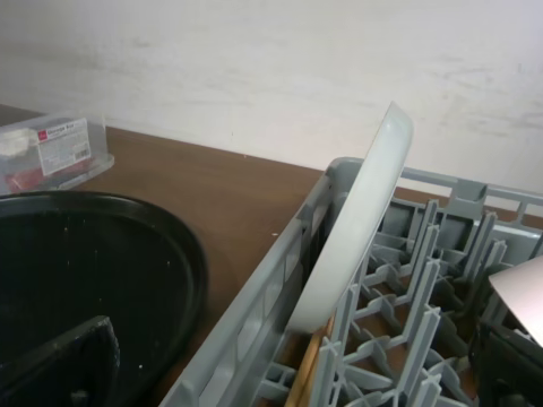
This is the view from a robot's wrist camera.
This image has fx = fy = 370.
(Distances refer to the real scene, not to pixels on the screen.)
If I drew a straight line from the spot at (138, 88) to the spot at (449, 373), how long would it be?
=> Around 69.6 centimetres.
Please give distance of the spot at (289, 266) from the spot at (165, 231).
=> Around 19.5 centimetres.
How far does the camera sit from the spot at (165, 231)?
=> Around 42.4 centimetres.
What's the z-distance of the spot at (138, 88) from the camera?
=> Around 72.4 centimetres.
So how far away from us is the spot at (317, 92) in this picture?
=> Around 59.6 centimetres.
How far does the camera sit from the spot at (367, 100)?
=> Around 57.1 centimetres.
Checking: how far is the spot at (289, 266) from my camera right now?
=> Around 28.2 centimetres.
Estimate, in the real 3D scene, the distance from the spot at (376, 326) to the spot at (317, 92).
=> Around 40.2 centimetres.
